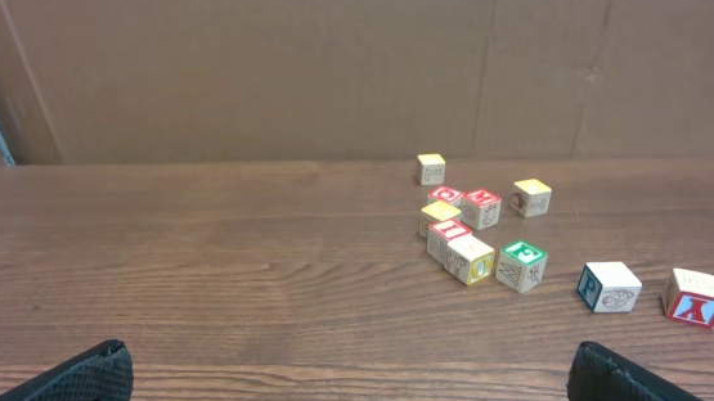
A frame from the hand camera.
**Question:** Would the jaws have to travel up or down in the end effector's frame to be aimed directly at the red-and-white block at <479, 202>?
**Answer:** Down

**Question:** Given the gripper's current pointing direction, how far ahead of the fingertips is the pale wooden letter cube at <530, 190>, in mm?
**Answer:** About 352 millimetres

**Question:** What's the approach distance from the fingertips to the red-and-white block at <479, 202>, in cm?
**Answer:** About 32.6 centimetres

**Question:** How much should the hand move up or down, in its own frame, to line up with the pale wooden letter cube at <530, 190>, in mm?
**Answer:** 103 millimetres down

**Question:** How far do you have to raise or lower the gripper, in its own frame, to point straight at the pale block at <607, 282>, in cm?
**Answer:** 11.5 centimetres down

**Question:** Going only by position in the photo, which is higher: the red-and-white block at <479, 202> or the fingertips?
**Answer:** The red-and-white block at <479, 202>

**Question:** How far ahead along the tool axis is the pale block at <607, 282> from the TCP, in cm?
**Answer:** About 19.7 centimetres

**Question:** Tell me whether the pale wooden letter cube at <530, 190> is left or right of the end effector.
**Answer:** Right

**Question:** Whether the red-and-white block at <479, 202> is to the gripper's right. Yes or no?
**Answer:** Yes

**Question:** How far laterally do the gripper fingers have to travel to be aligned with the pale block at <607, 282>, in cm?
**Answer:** 20.5 centimetres right

